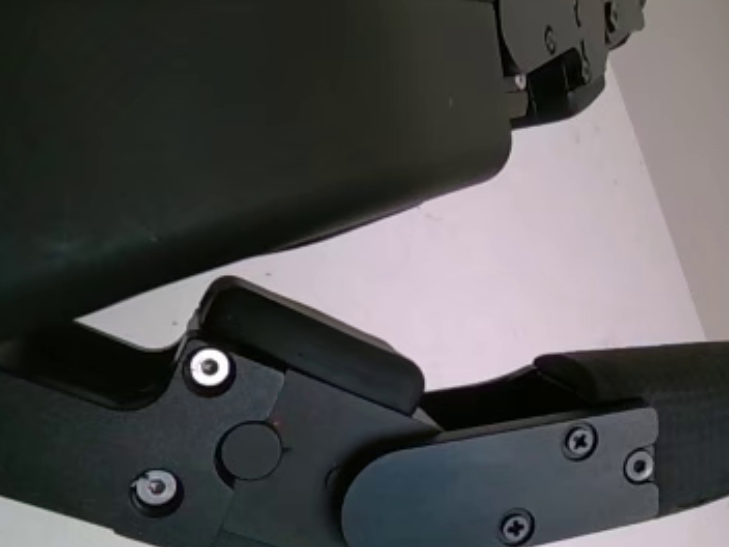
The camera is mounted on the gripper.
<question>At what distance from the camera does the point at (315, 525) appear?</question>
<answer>79 mm</answer>
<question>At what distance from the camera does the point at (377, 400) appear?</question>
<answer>81 mm</answer>
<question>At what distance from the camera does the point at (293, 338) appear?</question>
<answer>80 mm</answer>
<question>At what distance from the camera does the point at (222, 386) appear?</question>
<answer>75 mm</answer>
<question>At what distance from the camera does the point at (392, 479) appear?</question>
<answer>78 mm</answer>
